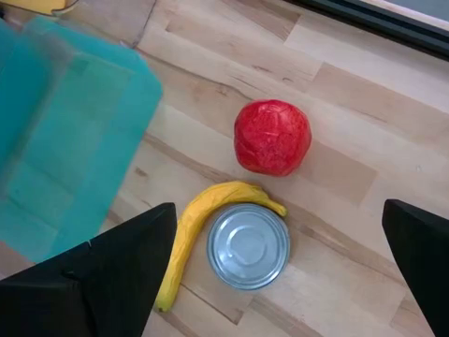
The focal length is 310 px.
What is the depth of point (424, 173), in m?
0.31
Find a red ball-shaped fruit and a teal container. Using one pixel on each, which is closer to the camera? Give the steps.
Red ball-shaped fruit: pixel (273, 135), depth ≈ 27.6 cm
Teal container: pixel (42, 211), depth ≈ 41.2 cm
Depths: 27.6 < 41.2
Answer: red ball-shaped fruit
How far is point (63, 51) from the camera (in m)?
0.44
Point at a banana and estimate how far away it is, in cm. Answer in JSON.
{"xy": [229, 192], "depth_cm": 32.3}
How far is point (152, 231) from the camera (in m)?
0.09
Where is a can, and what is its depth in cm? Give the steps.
Position in the image: (248, 235)
Opposite edges: (248, 203), (248, 289)
Apparent size = 289 − 203 = 86 px
Real size ≈ 8.5 cm
Distance from the camera = focal length × real size ÷ apparent size = 310 × 8.5 ÷ 86 = 30.6 cm
